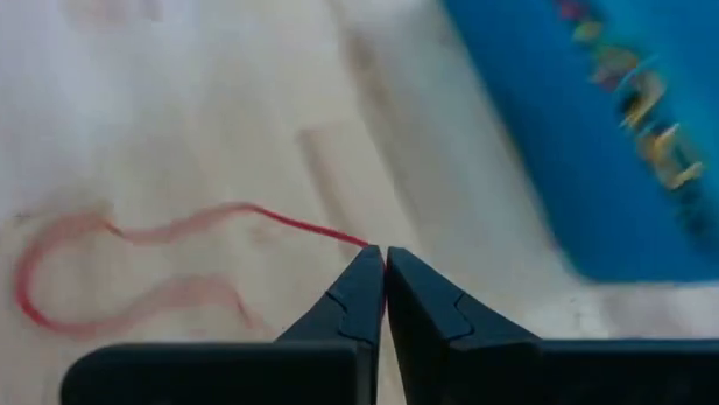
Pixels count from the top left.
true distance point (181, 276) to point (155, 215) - 3 centimeters
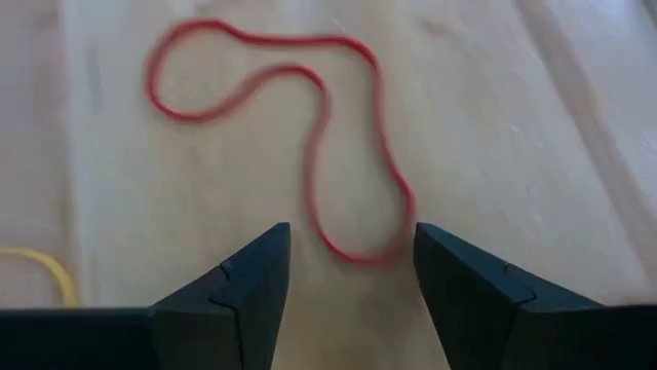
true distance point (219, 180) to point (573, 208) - 11 centimeters
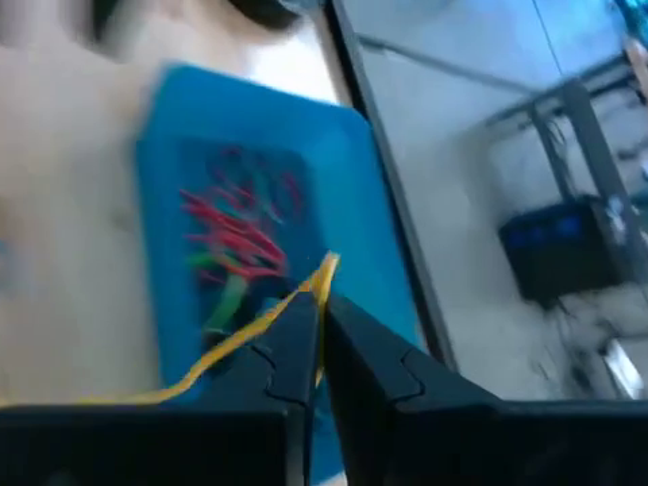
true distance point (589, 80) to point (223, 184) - 315 centimeters
